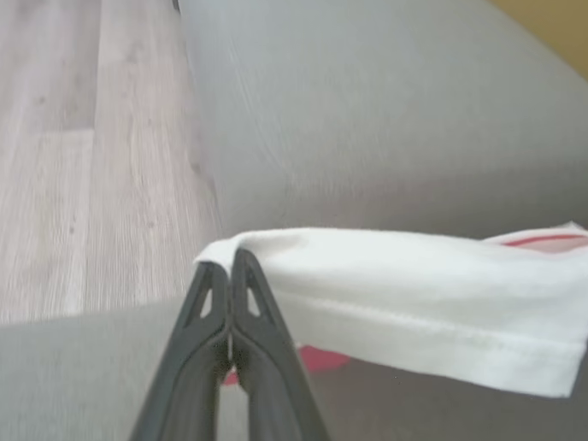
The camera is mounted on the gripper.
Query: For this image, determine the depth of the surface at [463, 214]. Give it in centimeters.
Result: 54.6 cm
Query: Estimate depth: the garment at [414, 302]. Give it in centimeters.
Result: 13.8 cm
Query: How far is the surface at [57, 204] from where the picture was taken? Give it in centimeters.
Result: 82.9 cm
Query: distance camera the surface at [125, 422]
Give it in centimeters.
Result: 25.8 cm
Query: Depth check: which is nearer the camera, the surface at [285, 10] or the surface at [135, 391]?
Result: the surface at [135, 391]
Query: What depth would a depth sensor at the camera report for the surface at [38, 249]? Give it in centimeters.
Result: 75.3 cm
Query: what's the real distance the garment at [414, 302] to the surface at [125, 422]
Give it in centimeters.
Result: 21.8 cm
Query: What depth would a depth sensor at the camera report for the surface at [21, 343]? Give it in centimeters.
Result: 29.8 cm
